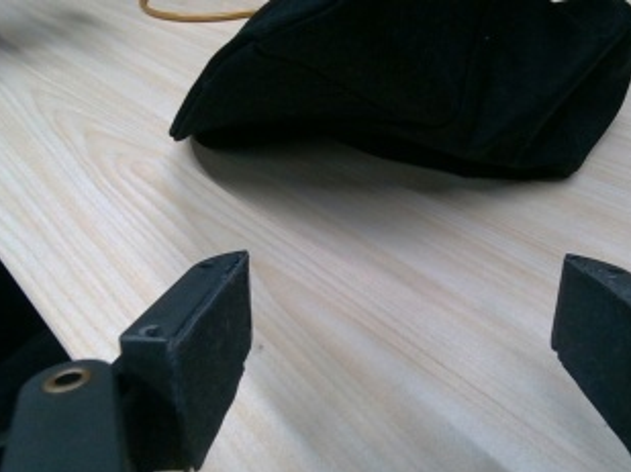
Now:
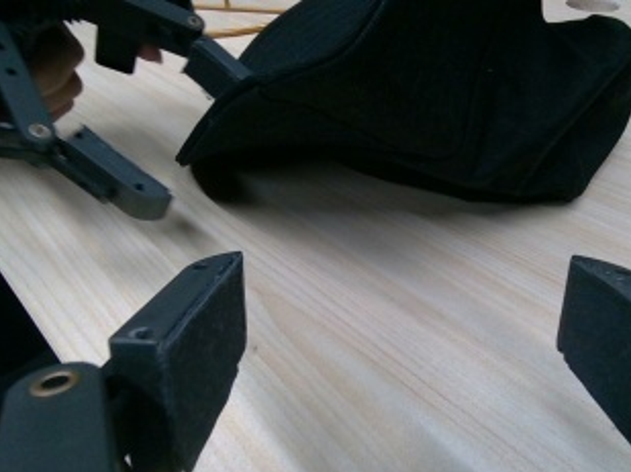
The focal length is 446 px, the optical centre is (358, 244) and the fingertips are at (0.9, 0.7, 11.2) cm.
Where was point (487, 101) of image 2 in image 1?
[483, 73]
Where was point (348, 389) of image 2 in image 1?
[344, 357]
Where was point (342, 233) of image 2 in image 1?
[336, 207]
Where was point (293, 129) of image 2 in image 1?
[287, 97]
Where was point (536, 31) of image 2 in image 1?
[535, 4]
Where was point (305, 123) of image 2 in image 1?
[299, 91]
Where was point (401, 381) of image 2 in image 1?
[397, 348]
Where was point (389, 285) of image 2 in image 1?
[385, 257]
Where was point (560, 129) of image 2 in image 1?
[557, 103]
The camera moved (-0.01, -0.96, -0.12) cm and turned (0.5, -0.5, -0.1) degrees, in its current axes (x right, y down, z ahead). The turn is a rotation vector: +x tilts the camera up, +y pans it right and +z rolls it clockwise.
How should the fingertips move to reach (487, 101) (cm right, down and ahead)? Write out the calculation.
In image 1: (483, 73)
Lens distortion: small
Without the rotation = (483, 73) rotated by (-0.5, 0.5, 0.1) degrees = (487, 77)
Disparity in y = 77 - 101 = -24 px
Pixels from centre = 77 - 244 = -167 px
Depth = (focal length * move down - pixels from centre * move ahead) / disparity = (446 * (-0.96) - (-167) * (-0.12)) / (-24) = (-428.16 - 20.04) / (-24) = -448.2 / (-24) = 18.7 cm
Right of the camera = (x - centre x) * depth / focal length = (487 - 358) * 18.7 / 446 = 5.4 cm
Down from the camera = (y - centre y) * depth / focal length = (101 - 244) * 18.7 / 446 = -6.0 cm
From the fingertips = (right, down, depth) - fingertips = (5.4, -6.0, 18.7) - (0.9, 0.7, 11.2) = (4.5, -6.7, 7.5) cm
Is that point where the fingertips would close? no
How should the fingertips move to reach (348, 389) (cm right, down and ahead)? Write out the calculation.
In image 1: (344, 357)
Lens distortion: small
Without the rotation = (344, 357) rotated by (-0.5, 0.5, 0.1) degrees = (348, 361)
Disparity in y = 361 - 389 = -28 px
Pixels from centre = 361 - 244 = 117 px
Depth = (focal length * move down - pixels from centre * move ahead) / disparity = (446 * (-0.96) - 117 * (-0.12)) / (-28) = (-428.16 - (-14.04)) / (-28) = -414.12 / (-28) = 14.8 cm
Right of the camera = (x - centre x) * depth / focal length = (348 - 358) * 14.8 / 446 = -0.3 cm
Down from the camera = (y - centre y) * depth / focal length = (389 - 244) * 14.8 / 446 = 4.8 cm
From the fingertips = (right, down, depth) - fingertips = (-0.3, 4.8, 14.8) - (0.9, 0.7, 11.2) = (-1.2, 4.1, 3.6) cm
Is that point where the fingertips would close? no
